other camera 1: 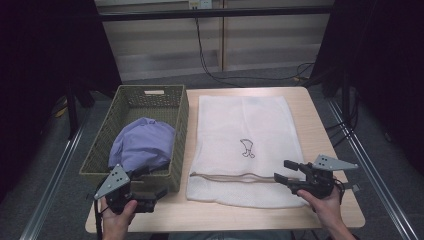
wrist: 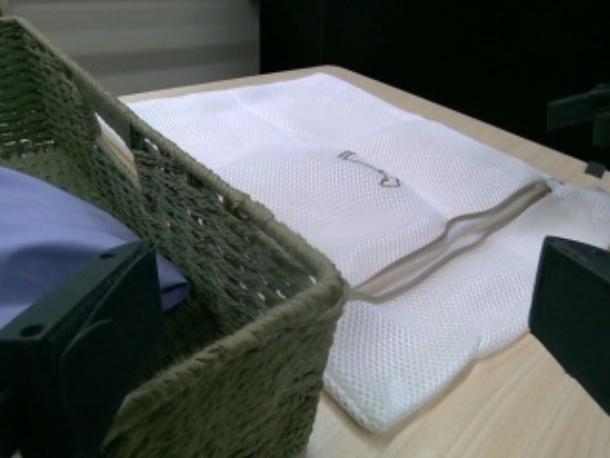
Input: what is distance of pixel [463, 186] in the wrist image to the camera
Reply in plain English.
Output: About 41.9 cm.
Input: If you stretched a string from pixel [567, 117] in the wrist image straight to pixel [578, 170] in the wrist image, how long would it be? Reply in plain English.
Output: Just about 19.2 cm.
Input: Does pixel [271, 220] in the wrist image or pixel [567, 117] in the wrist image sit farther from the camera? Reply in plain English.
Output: Farther: pixel [567, 117] in the wrist image
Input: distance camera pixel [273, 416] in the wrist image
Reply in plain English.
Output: That's 16.1 cm.
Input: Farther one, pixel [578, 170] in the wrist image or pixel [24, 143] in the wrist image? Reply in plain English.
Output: Pixel [578, 170] in the wrist image sits farther back.
